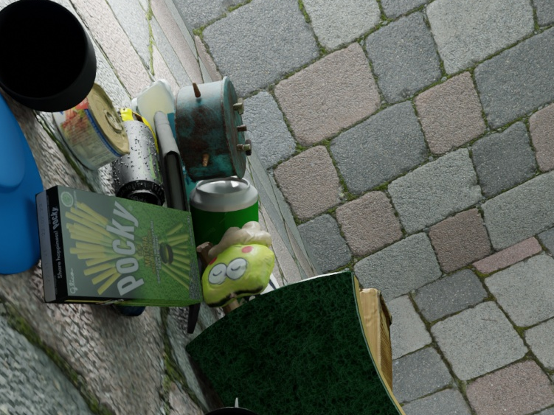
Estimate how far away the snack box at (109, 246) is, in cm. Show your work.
Opposite edges: (39, 248), (195, 248)
True size ≈ 12.3 cm
Apparent size = 195 - 39 = 156 px
Focal length ≈ 680 px
Depth = focal length * true size / apparent size = 680 * 12.3 / 156 = 53.6 cm
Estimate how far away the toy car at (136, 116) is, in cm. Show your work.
Opposite edges: (118, 109), (157, 146)
True size ≈ 7.2 cm
Apparent size = sqrt((157 - 118)^2 + (146 - 109)^2) = 54 px
Depth = focal length * true size / apparent size = 680 * 7.2 / 54 = 90.7 cm
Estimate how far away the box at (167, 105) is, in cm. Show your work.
Opposite edges: (140, 91), (194, 187)
True size ≈ 16.4 cm
Apparent size = sqrt((194 - 140)^2 + (187 - 91)^2) = 110 px
Depth = focal length * true size / apparent size = 680 * 16.4 / 110 = 101.4 cm
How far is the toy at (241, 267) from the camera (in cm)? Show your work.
Opposite edges: (229, 228), (228, 312)
True size ≈ 9.4 cm
Apparent size = sqrt((229 - 228)^2 + (312 - 228)^2) = 84 px
Depth = focal length * true size / apparent size = 680 * 9.4 / 84 = 76.1 cm
